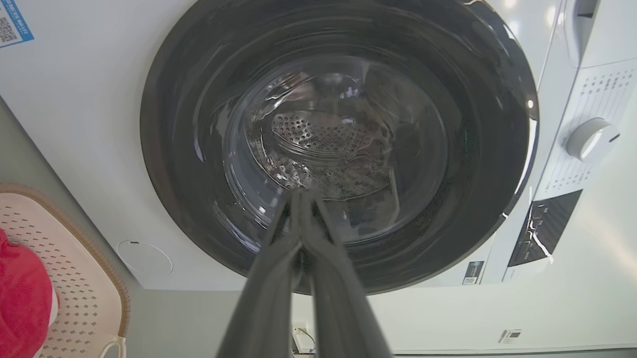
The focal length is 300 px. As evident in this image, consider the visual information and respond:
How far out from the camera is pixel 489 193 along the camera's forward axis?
374mm

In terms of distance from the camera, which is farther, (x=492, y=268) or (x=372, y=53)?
(x=492, y=268)

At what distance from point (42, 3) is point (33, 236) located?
26.7 centimetres

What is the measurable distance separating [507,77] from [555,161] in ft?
0.602

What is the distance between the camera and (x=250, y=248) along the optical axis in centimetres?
46.2

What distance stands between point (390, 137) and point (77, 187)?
480mm

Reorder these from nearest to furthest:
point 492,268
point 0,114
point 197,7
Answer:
1. point 197,7
2. point 0,114
3. point 492,268

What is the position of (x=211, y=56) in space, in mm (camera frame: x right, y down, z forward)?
(-110, -126, 293)

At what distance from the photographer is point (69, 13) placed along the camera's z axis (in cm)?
28.5

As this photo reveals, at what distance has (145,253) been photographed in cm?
55.0

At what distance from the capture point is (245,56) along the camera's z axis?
30.0 cm

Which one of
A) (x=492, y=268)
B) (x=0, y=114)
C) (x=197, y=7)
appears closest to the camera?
(x=197, y=7)

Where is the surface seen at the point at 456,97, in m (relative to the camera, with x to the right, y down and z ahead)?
(0.149, -0.088, 0.322)

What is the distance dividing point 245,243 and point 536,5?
45.4cm

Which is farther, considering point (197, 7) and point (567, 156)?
point (567, 156)

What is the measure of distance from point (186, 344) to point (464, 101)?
83.2 cm

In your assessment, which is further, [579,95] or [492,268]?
[492,268]

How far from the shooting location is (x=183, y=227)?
0.428 metres

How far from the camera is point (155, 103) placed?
1.051 ft

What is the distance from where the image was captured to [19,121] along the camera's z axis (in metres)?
0.373

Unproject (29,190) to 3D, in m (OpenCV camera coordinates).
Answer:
(-0.313, 0.014, 0.302)

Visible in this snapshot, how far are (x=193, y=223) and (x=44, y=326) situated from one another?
0.209 meters

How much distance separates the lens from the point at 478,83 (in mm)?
303
